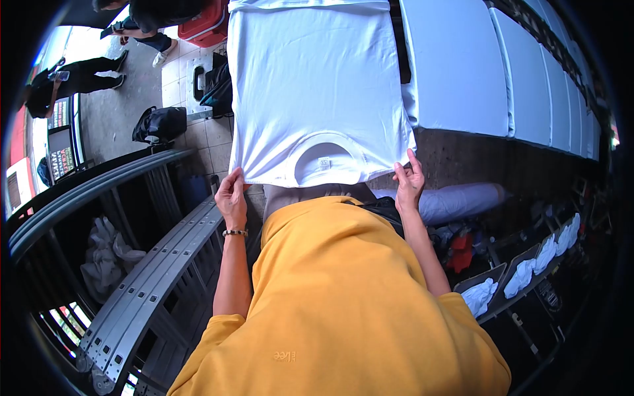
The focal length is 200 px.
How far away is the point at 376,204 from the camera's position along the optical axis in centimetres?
51.6

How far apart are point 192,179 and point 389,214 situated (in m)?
1.49

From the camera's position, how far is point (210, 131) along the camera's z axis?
130.1cm

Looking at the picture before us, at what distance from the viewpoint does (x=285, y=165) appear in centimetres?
47.3

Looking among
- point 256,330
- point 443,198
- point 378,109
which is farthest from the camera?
point 443,198

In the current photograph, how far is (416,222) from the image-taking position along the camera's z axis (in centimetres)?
42.0

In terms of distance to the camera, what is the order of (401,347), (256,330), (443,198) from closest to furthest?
1. (401,347)
2. (256,330)
3. (443,198)

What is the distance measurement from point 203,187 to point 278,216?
1.24m

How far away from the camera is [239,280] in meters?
0.38

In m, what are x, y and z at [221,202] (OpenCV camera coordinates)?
(-0.218, 0.013, 0.431)

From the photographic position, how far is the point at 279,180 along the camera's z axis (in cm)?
46.9

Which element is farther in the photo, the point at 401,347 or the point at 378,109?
the point at 378,109

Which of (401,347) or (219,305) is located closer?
(401,347)

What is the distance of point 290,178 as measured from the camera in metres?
0.46

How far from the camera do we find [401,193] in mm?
443

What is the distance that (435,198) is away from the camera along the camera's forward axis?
4.192 ft

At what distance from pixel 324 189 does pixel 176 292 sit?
0.97m

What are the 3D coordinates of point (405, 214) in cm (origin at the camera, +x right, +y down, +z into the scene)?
(20.7, 4.1, 44.1)

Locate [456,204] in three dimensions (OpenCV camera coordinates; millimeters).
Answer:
(1045, 53, 1254)

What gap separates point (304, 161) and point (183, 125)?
1315 mm

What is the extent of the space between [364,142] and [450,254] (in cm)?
142.1

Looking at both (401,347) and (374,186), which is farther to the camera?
(374,186)

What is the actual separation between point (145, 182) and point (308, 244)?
1314 millimetres
